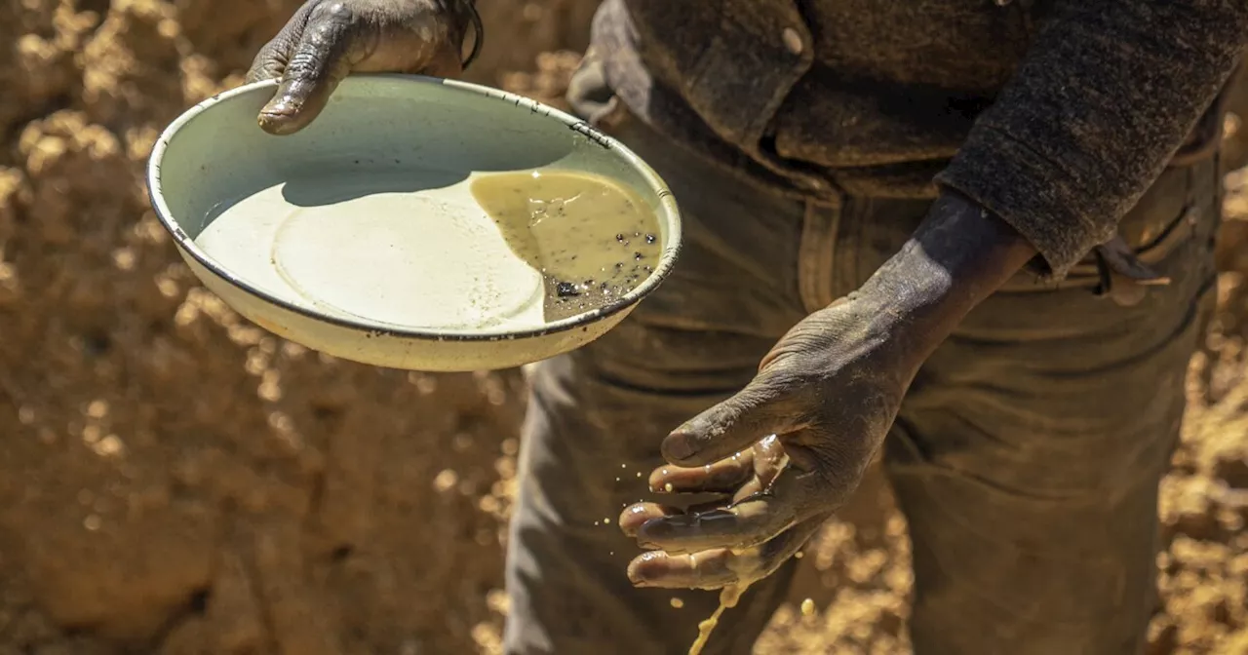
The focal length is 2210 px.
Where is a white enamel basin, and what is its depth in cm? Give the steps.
Pixel: (395, 165)
Edge pixels: (147, 179), (676, 254)
Size in pixels = sqrt((676 - 147)^2 + (254 - 179)^2) = 534 px
Real size ≈ 30.0 cm
Distance from the camera = focal length * real size / size in pixels = 2210 * 30.0 / 534 = 124.2 cm
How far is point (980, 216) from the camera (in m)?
1.194
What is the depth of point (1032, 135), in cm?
119.1
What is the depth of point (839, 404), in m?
1.130
